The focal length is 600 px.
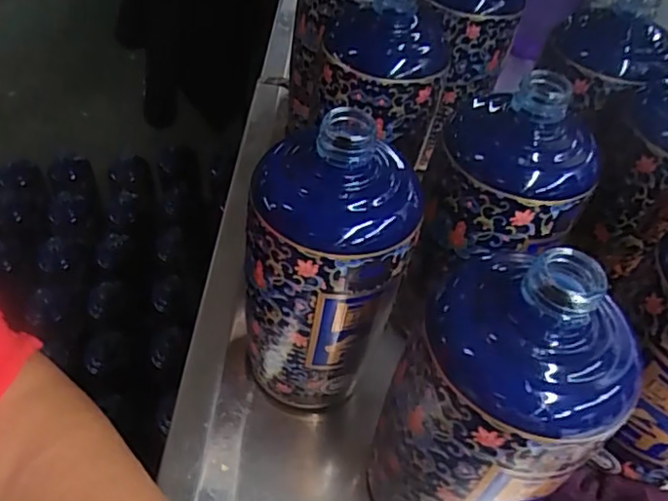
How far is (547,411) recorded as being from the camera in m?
0.23

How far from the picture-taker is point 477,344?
241 mm

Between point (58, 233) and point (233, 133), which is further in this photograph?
point (233, 133)

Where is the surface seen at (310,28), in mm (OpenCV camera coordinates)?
(-18, -171, 456)

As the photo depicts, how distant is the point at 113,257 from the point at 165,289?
12.5 centimetres

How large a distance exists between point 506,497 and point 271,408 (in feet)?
0.54

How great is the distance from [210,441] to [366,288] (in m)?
0.15

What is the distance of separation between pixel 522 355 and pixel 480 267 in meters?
0.04

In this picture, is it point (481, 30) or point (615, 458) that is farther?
point (481, 30)

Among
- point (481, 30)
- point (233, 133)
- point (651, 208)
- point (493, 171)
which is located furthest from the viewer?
point (233, 133)

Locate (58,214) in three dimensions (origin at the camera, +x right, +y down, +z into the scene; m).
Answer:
(-0.496, -0.064, 1.039)

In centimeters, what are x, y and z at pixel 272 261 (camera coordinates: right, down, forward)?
(-2.9, 0.5, 27.8)

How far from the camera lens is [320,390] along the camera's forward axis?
35.0cm

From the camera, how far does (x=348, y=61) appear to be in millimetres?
371

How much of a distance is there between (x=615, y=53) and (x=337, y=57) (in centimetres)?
18.1

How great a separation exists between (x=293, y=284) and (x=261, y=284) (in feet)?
0.08

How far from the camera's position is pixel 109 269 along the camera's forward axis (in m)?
0.99

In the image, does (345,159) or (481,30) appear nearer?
(345,159)

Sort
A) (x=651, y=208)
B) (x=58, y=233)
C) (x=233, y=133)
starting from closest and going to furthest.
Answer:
1. (x=651, y=208)
2. (x=58, y=233)
3. (x=233, y=133)

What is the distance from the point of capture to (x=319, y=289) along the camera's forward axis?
0.906 ft

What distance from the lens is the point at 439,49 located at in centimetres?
38.7

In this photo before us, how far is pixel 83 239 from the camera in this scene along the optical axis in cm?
103.7

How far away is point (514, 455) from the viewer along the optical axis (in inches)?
8.98
